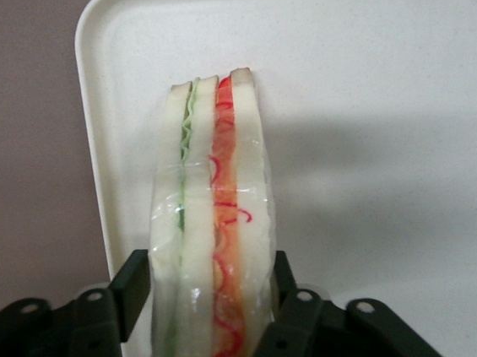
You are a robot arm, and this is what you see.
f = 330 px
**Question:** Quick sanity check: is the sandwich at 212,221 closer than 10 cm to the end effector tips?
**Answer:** Yes.

